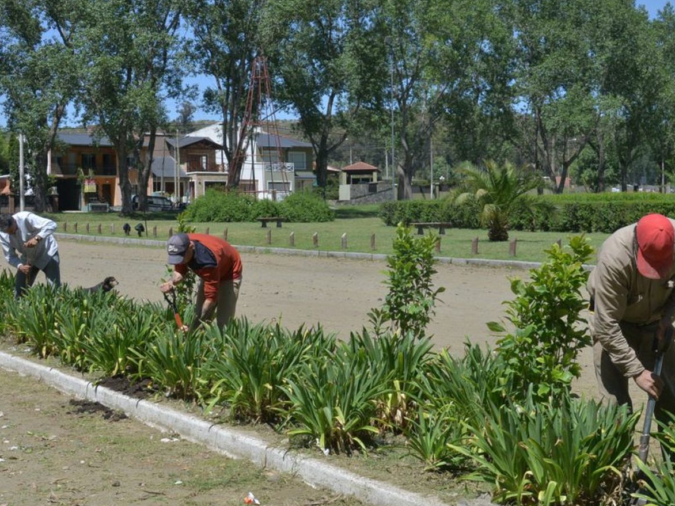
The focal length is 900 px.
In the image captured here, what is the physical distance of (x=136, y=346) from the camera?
8276 millimetres

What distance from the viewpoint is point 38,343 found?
9939 millimetres

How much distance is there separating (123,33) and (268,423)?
44.2 meters

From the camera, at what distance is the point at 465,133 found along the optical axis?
65064mm

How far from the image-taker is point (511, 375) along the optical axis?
5.59 m

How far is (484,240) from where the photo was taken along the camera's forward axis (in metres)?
28.0

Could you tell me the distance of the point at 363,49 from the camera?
2236 inches

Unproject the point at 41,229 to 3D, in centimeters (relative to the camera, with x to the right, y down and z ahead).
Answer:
(-368, -29, 1132)

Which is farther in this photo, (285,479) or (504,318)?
(504,318)

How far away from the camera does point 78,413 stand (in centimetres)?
792

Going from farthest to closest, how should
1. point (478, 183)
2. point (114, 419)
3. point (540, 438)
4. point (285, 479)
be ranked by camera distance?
1. point (478, 183)
2. point (114, 419)
3. point (285, 479)
4. point (540, 438)

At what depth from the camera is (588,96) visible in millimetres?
61608

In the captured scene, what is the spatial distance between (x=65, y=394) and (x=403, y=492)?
468 cm

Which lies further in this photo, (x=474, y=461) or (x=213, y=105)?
(x=213, y=105)

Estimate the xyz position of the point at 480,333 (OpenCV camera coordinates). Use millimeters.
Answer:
(1796, 1005, 11218)

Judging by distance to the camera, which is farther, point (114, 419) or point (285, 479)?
point (114, 419)

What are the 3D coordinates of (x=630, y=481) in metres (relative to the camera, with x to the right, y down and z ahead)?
(1.54, 1.20, 4.66)

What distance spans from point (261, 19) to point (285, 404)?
46929 millimetres

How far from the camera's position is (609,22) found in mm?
61886

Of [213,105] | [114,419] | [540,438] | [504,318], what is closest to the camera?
[540,438]

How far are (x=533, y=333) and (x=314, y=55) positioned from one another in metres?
53.6

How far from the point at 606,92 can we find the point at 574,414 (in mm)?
63573

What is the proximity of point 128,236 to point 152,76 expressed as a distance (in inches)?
744
